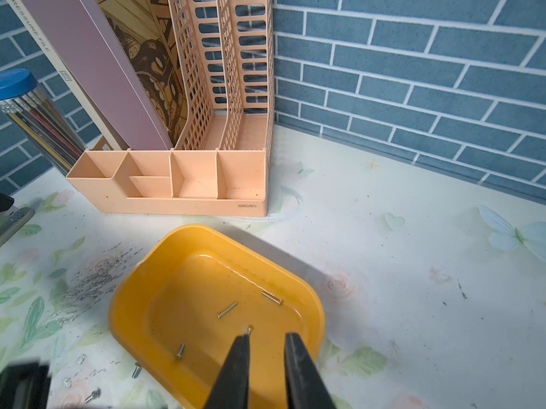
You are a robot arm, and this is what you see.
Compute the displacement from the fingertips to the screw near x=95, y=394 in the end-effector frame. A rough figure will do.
208mm left, 229mm down and 97mm forward, relative to the hand.
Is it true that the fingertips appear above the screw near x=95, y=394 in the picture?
Yes.
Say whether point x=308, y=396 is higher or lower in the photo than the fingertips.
Point x=308, y=396 is lower in the photo.
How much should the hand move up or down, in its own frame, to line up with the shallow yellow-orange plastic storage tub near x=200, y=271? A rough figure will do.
The gripper's vertical error to the shallow yellow-orange plastic storage tub near x=200, y=271, expressed in its own frame, is 161mm down.
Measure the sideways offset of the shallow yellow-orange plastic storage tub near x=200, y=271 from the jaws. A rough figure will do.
101mm left, approximately.
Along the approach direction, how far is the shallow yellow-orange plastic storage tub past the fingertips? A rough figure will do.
That'd be 231mm.
